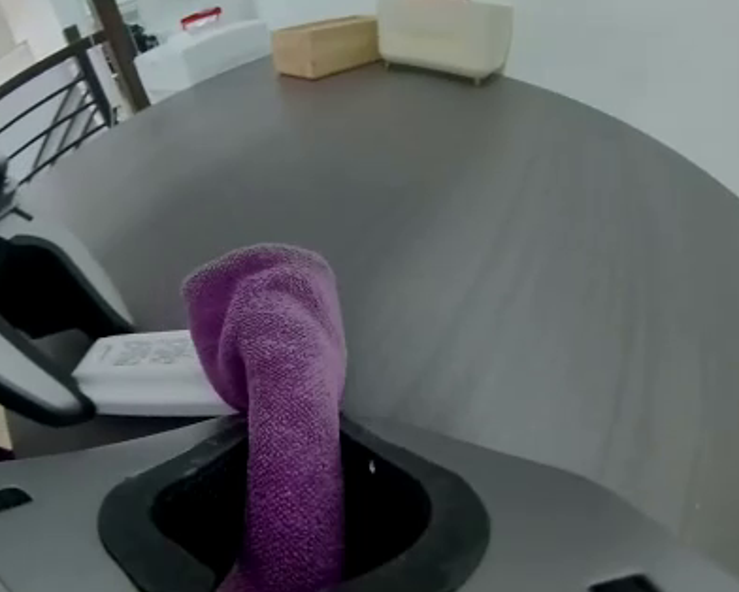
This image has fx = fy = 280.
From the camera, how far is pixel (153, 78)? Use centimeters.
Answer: Roughly 47.8 cm from the viewpoint.
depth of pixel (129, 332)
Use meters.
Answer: The depth is 0.129 m.
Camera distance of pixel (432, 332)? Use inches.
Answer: Approximately 6.1 in.
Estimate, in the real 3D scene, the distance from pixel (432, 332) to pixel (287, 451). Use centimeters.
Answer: Looks like 10.2 cm.
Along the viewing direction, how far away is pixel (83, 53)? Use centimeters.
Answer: About 96.9 cm from the camera.
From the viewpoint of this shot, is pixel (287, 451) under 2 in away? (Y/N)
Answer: N
